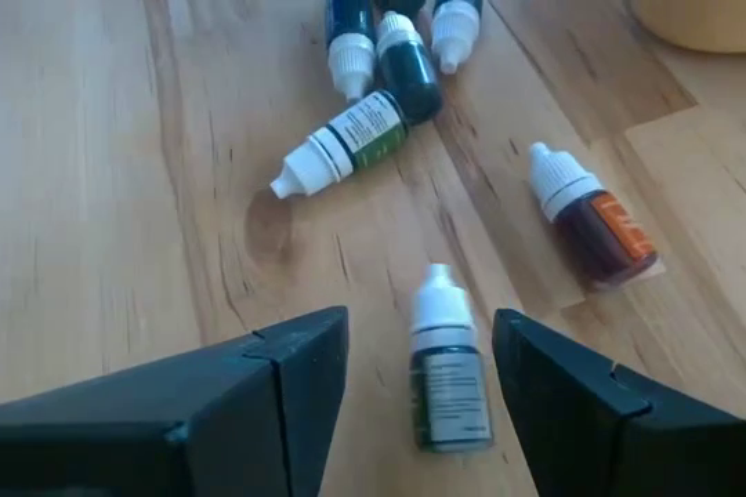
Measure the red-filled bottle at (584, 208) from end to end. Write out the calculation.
Actual size ≈ 5.0 cm
Edges: (539, 142), (632, 278)
Size in pixels = √((632 − 539)² + (278 − 142)²) = 165 px
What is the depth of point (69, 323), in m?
0.144
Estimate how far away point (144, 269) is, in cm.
15.0
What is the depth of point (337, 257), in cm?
14.4
